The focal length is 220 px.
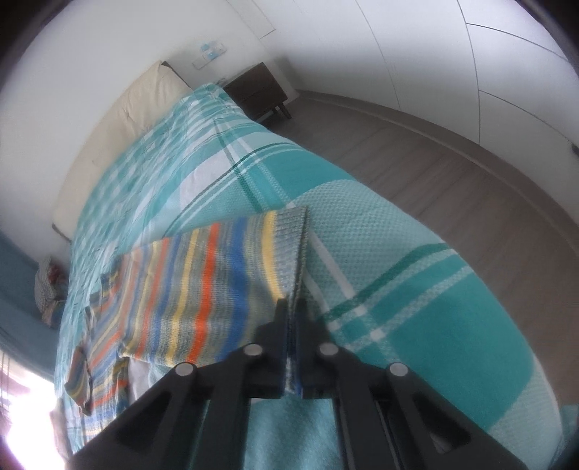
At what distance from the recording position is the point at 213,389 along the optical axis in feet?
0.205

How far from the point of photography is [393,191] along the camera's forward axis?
2.336 ft

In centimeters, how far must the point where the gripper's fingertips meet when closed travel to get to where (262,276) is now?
2.8

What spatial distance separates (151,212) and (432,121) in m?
0.937

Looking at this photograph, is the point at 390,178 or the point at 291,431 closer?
the point at 291,431

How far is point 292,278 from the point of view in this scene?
0.394 ft

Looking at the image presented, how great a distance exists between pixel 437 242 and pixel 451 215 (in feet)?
2.053

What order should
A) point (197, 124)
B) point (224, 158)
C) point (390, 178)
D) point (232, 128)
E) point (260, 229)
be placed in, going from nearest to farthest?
point (260, 229) → point (224, 158) → point (232, 128) → point (197, 124) → point (390, 178)

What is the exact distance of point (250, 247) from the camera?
14.5 centimetres

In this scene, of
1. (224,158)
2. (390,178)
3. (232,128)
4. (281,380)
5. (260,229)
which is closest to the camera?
(281,380)

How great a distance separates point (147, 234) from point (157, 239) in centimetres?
5.3

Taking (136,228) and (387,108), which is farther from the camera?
(387,108)

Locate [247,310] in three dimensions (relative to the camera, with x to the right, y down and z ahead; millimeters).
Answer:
(-26, 36, 125)

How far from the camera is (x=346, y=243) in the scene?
0.118m

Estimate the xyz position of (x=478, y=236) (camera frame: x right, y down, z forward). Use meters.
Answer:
(0.547, -0.036, 0.484)

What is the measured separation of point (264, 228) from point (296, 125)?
53.49 inches

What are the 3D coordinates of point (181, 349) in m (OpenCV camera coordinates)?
(-0.082, 0.075, 0.137)

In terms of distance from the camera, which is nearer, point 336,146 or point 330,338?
point 330,338

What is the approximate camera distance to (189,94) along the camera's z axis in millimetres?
1017

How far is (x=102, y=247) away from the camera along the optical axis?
2.221 feet

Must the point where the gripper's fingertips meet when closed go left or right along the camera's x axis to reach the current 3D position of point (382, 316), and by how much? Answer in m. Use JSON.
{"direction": "right", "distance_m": 0.041}

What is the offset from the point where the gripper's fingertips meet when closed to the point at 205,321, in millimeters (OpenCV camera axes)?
(-60, 13, 7)

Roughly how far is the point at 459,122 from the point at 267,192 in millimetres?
775

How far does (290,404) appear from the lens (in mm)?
89

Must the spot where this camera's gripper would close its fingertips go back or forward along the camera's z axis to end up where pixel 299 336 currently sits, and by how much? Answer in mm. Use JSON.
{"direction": "back", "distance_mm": 41}

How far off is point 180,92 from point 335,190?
5.044 feet

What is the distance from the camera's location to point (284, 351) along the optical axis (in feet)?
0.263
